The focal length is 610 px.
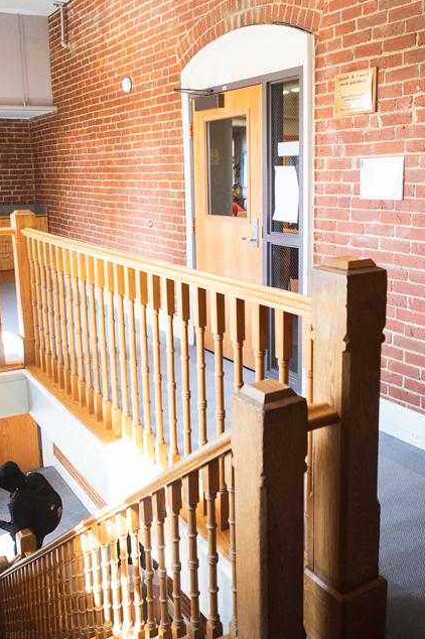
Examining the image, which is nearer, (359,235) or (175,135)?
(359,235)

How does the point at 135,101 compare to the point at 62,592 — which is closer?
the point at 62,592

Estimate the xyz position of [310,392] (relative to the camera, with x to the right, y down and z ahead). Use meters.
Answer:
(0.30, 0.22, 1.85)

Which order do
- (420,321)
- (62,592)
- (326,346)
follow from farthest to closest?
(62,592), (420,321), (326,346)

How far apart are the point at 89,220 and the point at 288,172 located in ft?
11.2

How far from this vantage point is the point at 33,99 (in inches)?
281

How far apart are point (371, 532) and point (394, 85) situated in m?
2.11

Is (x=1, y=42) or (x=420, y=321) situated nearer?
(x=420, y=321)

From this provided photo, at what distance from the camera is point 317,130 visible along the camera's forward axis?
3395mm

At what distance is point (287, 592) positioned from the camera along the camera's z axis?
1.62 m

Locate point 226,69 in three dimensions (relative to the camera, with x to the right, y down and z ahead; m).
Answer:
(0.10, -1.80, 4.25)

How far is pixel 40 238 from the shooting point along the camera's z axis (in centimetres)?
399

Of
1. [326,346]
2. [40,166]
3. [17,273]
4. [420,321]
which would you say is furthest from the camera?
[40,166]

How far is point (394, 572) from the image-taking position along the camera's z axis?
2160 mm

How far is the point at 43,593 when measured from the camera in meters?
3.83

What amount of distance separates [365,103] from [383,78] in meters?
0.15

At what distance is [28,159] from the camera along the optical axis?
8.45 m

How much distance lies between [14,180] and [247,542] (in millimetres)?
7830

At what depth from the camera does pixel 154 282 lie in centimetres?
262

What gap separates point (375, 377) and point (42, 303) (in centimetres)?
313

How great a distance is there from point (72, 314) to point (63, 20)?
14.8ft

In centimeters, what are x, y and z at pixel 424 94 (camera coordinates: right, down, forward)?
(98, -104, 276)

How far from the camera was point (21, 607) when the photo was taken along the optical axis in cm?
431
